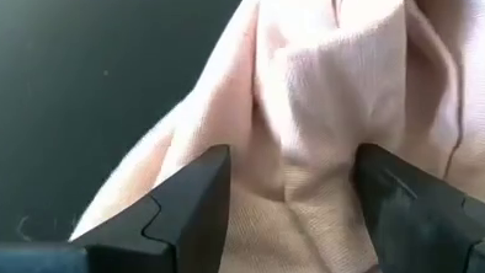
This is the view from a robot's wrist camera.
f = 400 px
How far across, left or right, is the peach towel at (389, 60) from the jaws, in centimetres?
Right: 2.3 cm
